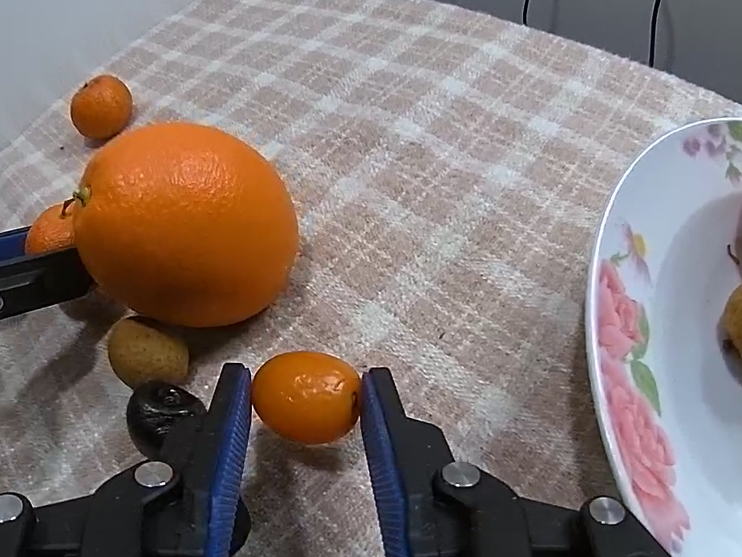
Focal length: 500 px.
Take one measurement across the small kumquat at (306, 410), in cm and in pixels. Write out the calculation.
Physical size ≈ 2.5 cm
Edges: (306, 351), (306, 445)
Apparent size = 445 − 351 = 94 px
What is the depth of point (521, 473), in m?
0.117
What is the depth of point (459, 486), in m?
0.074
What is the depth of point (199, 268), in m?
0.132
